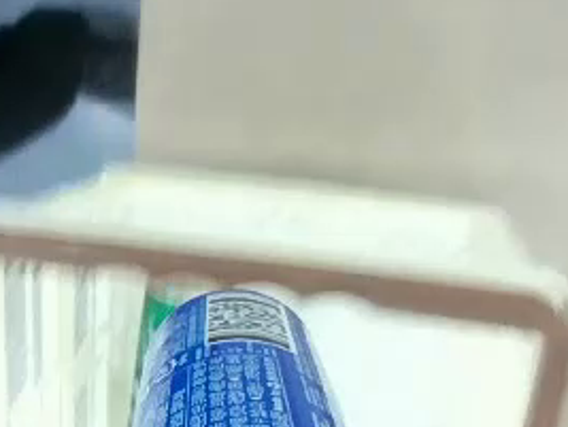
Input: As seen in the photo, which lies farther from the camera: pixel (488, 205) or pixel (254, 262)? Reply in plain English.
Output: Probably pixel (488, 205).
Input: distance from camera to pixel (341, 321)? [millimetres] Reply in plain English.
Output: Roughly 479 millimeters from the viewpoint.
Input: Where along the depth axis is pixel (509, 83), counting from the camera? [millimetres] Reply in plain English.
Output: Its depth is about 440 millimeters.
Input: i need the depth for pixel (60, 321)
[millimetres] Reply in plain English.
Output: Looks like 411 millimeters.
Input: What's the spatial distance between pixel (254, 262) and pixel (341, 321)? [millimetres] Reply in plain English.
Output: roughly 220 millimeters
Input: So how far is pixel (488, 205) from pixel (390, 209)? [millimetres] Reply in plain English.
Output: Straight line: 63 millimeters.
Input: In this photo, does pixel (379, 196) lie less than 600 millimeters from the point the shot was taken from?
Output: yep
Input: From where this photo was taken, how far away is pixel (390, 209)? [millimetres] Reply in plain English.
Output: 440 millimeters or so.
